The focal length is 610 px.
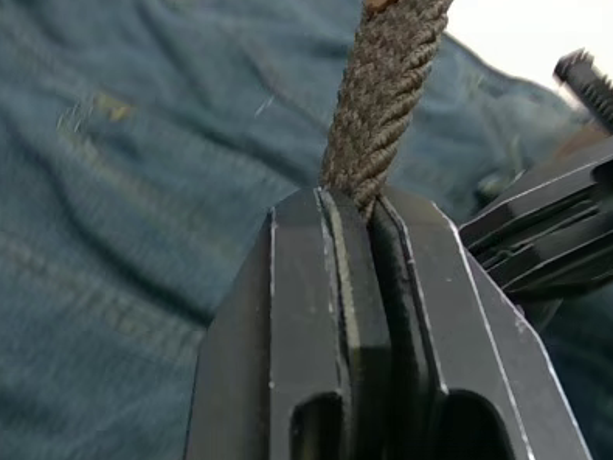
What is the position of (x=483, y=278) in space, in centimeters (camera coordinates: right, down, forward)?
(1.9, 0.5, 6.8)

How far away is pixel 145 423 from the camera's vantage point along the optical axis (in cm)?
15.4

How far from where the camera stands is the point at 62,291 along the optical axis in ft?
0.582

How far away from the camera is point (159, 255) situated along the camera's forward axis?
194 mm

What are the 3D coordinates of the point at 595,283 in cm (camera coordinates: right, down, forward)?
(7.9, 1.4, 16.8)

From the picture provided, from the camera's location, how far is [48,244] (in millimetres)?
189

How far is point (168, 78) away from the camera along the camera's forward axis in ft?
0.909

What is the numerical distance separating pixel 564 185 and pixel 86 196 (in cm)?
15.0

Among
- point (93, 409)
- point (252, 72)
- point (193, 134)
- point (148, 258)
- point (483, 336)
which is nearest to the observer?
point (483, 336)

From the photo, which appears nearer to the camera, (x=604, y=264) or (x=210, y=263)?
(x=604, y=264)

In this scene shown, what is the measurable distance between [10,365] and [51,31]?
0.569ft

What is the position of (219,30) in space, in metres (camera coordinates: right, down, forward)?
(-0.045, -0.103, 0.312)

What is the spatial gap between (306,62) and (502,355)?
0.905 feet

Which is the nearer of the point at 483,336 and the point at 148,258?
the point at 483,336

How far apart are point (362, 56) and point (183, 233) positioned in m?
0.116

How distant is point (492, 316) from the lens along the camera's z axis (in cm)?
6.4

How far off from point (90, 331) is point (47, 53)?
0.151m

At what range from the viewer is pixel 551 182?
0.568 feet

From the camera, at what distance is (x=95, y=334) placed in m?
0.170

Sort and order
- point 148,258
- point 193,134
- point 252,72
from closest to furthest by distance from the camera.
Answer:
point 148,258 → point 193,134 → point 252,72

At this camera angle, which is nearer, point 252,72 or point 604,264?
point 604,264

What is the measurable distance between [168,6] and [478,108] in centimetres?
18.0

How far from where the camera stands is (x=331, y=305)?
0.063 m
